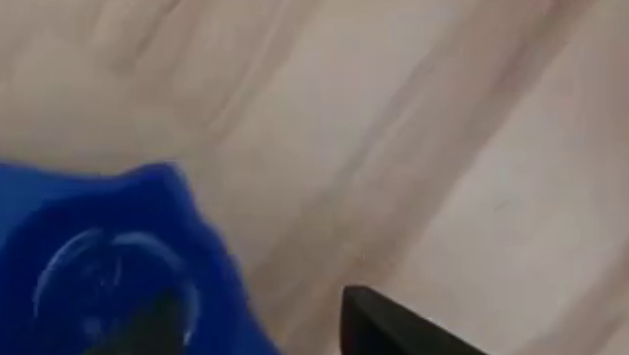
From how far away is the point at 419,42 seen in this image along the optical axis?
146 millimetres

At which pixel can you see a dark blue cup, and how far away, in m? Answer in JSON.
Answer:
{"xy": [58, 288], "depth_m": 0.121}

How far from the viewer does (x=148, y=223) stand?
122 millimetres

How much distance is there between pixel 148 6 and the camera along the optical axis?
0.450ft

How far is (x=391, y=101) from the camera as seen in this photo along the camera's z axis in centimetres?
14.5

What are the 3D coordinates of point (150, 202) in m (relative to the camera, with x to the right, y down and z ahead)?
(-0.031, 0.005, 0.119)

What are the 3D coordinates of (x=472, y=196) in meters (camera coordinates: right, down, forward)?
(0.033, 0.004, 0.148)

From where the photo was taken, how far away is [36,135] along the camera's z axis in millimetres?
133

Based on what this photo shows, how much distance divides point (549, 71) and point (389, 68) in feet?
0.114

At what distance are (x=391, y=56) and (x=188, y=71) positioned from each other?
0.044m

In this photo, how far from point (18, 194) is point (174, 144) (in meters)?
0.036

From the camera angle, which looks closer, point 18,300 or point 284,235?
point 18,300

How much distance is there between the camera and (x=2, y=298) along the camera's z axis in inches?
4.50

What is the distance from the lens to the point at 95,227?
121 millimetres

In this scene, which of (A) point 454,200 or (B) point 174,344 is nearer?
(B) point 174,344

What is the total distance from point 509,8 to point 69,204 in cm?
10.2

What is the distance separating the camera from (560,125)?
151mm
